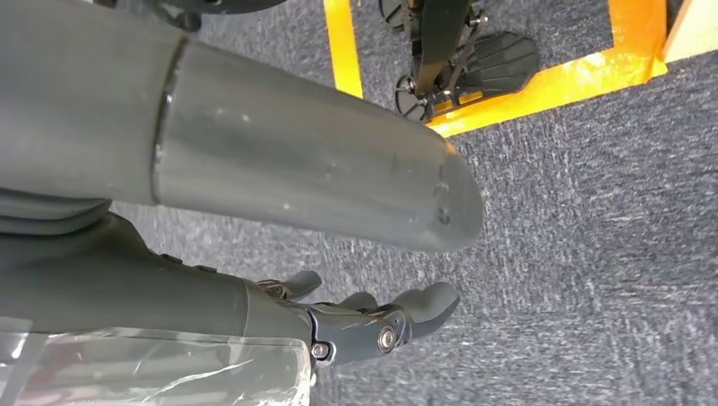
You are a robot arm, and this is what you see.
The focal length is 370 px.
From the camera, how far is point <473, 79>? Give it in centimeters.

Maybe 55.5 cm.

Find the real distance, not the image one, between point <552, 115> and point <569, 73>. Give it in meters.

0.060 m

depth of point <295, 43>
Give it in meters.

I'd say 0.785 m.

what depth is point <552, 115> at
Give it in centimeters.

52.1 cm from the camera.

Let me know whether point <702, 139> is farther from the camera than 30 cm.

Yep

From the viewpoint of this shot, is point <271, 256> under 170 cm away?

Yep

